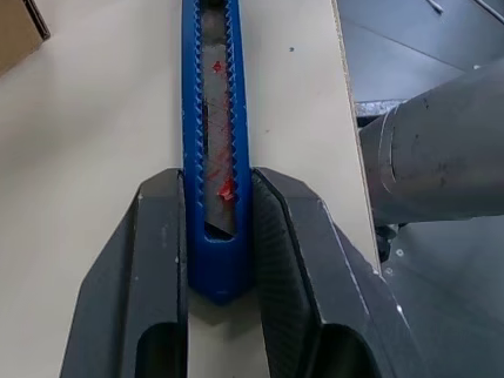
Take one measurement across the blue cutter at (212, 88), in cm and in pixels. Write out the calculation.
Actual span ≈ 1.4 cm
Edge pixels: (182, 89), (245, 87)
Span in pixels = √((245 - 182)² + (89 - 87)²) = 63 px
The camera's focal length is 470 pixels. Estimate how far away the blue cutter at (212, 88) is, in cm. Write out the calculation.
Depth = focal length · actual span / span in pixels = 470 · 1.4 / 63 = 10.4 cm
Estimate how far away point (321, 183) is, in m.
0.103
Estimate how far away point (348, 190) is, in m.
0.102
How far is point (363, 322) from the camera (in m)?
0.059
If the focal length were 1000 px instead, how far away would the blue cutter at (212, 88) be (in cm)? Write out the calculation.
Depth = focal length · actual span / span in pixels = 1000 · 1.4 / 63 = 22.2 cm
